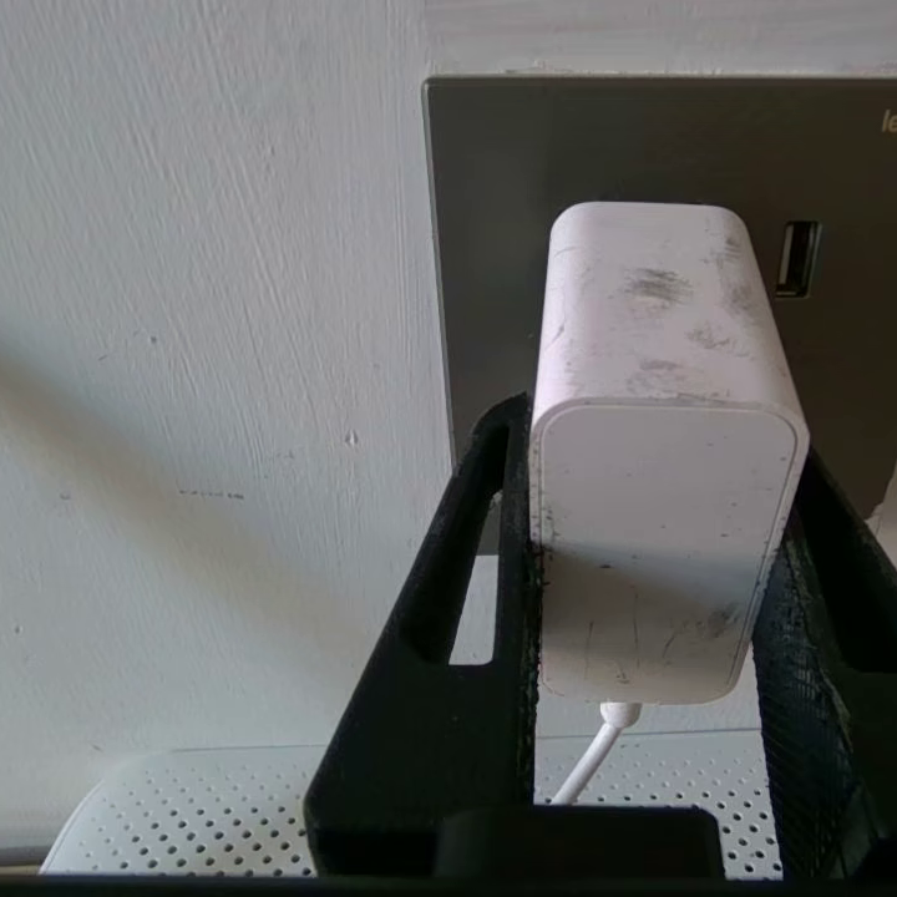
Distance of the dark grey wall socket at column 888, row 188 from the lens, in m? ~0.133 m.
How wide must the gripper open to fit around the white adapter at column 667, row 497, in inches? ~1.2 in.
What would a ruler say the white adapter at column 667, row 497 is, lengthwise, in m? ~0.074 m.
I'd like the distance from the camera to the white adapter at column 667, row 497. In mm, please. ~96 mm.
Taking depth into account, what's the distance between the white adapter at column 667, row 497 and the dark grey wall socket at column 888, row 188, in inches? ~2.9 in.
